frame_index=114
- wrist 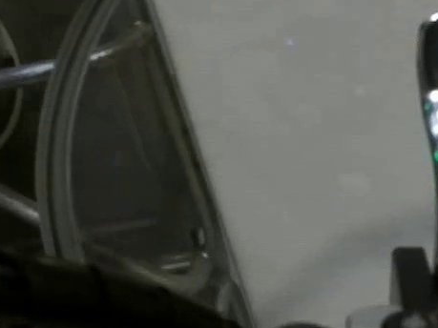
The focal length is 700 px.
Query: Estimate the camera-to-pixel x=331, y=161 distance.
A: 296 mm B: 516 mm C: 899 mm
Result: A
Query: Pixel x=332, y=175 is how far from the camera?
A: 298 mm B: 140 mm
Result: A
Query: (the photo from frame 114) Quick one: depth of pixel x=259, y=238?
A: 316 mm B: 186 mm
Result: A
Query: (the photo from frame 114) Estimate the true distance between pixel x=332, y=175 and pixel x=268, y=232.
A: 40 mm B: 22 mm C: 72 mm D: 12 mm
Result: A
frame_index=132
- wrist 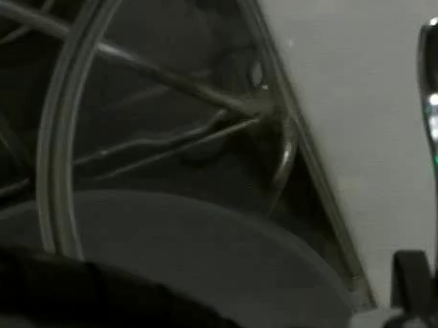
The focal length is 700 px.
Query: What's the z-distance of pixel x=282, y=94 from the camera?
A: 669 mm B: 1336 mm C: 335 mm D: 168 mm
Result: C
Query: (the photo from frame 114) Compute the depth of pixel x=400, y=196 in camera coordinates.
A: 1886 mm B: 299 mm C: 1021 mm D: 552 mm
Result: B
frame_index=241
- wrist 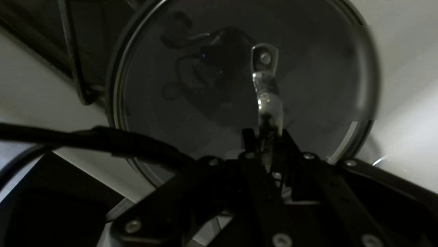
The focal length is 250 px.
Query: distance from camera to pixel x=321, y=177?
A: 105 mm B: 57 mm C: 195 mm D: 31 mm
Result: A
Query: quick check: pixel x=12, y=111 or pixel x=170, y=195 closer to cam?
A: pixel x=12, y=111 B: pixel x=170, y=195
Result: B
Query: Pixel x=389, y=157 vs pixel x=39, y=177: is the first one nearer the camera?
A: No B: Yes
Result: B
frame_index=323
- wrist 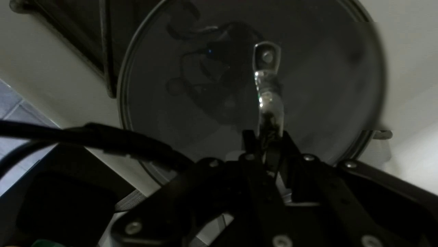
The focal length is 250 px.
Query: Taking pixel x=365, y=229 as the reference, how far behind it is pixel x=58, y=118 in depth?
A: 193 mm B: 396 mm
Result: A
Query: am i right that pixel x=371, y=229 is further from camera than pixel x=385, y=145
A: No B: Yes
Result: A
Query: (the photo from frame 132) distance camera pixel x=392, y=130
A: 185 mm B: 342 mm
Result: B
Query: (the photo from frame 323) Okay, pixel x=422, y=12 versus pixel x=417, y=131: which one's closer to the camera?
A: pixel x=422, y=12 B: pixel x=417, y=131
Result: A
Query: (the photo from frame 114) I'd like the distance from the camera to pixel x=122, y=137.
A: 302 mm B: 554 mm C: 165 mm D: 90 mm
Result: A
